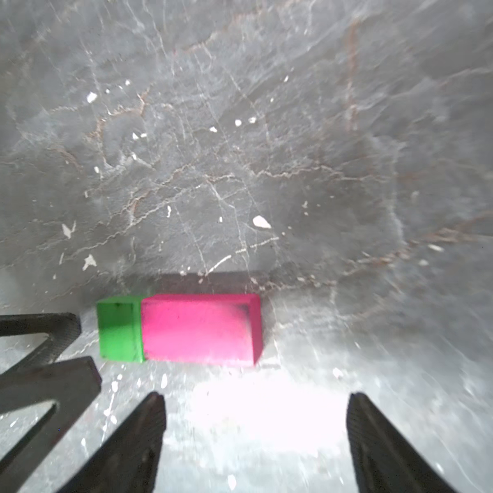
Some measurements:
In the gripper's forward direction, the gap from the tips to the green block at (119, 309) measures five centimetres.
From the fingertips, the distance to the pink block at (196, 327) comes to five centimetres.
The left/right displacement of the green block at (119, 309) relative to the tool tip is seven centimetres left.
